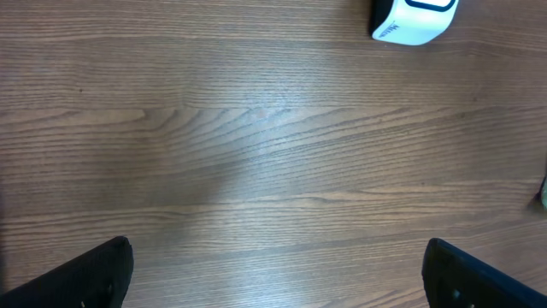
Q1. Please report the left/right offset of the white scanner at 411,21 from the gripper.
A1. 17.2 cm to the right

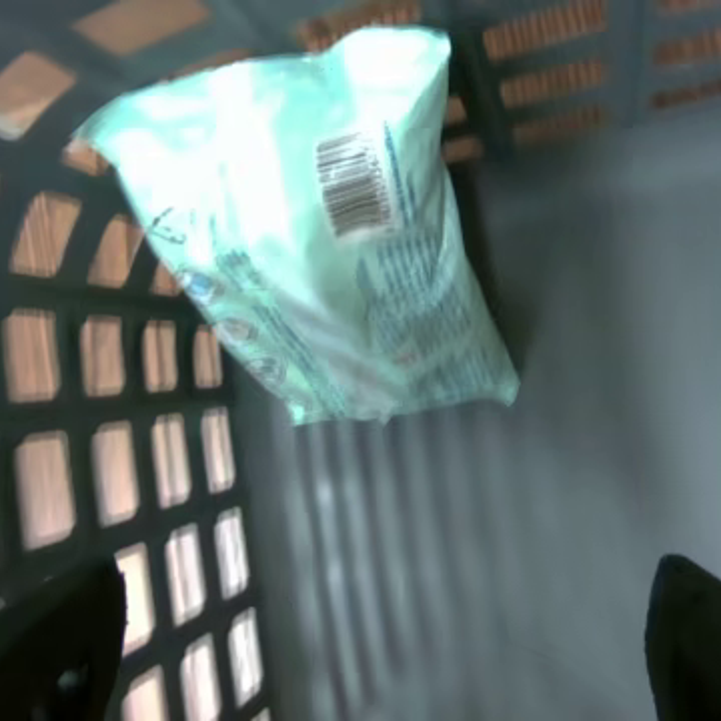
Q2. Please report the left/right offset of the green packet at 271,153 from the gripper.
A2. 2.3 cm to the left

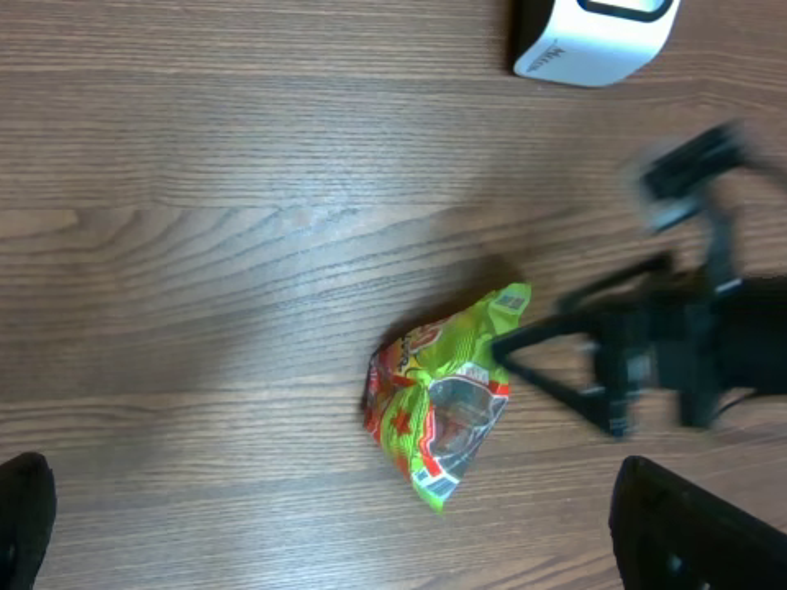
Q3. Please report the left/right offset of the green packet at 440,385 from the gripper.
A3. 7.2 cm to the right

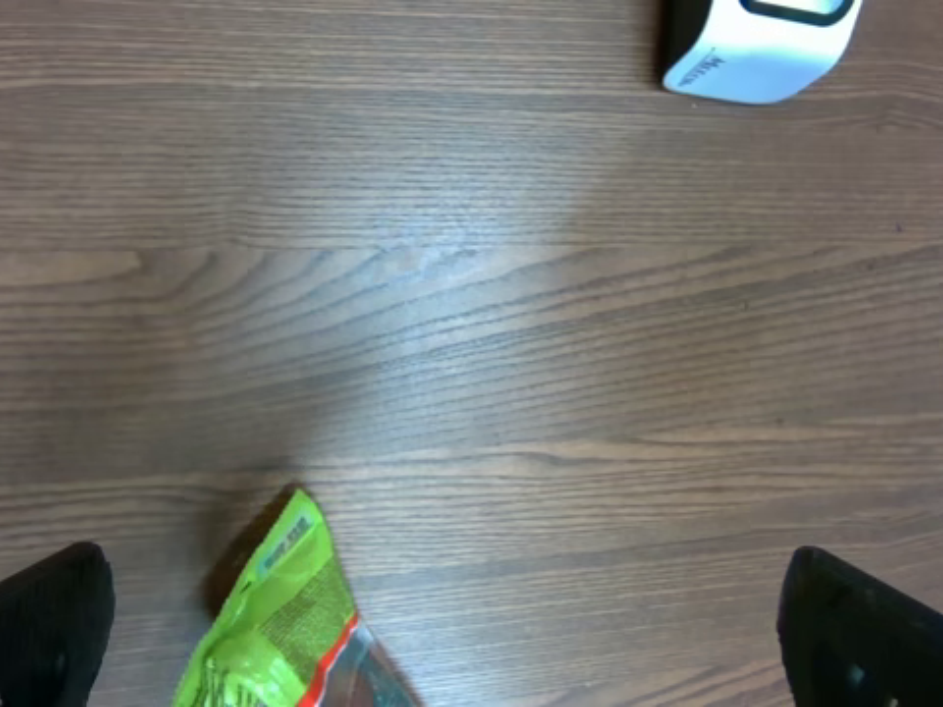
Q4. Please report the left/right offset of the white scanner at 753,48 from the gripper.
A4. 17.1 cm to the right

